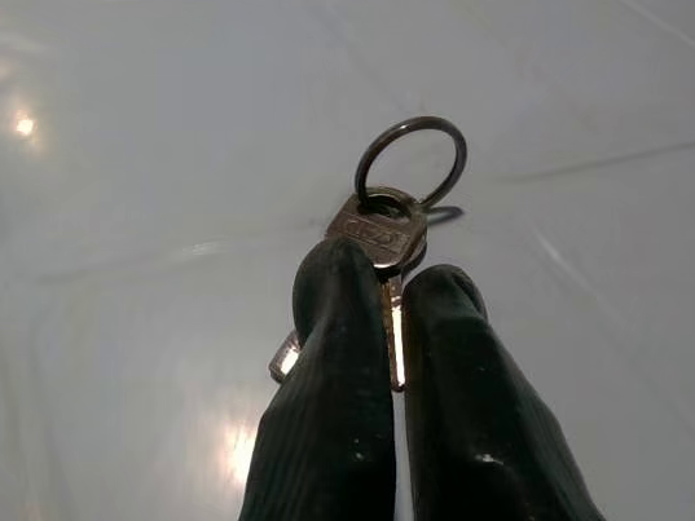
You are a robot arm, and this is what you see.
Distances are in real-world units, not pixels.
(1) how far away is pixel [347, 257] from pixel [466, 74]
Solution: Around 11.8 centimetres.
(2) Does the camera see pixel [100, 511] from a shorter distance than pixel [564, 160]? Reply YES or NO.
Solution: YES.
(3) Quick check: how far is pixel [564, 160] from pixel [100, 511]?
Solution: Around 14.9 centimetres.
